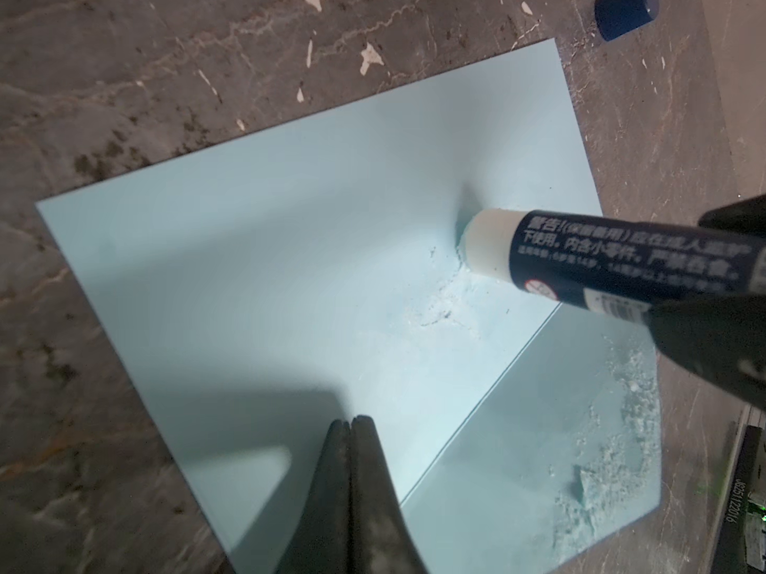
> In which lateral direction, left or right, does the small dark blue cap sit relative to the gripper? Tell me briefly.
Going by the photo, right.
> The small dark blue cap — how far ahead of the fingertips along the approach axis? Tell me briefly.
Still 17.9 cm.
> In gripper-forward terms, how far away is the light blue envelope from the tips? Tell me briefly.
1.4 cm.
> What forward advance puts the fingertips level with the dark blue glue stick at pixel column 610, row 266? Tell me briefly.
1.4 cm from the fingertips.
> Does the hand's line of travel pass the light blue envelope at a distance of 2 cm or less?
Nope.
> The dark blue glue stick at pixel column 610, row 266, left or right of the fingertips, and how much? Tell me briefly.
From here, 6.6 cm right.
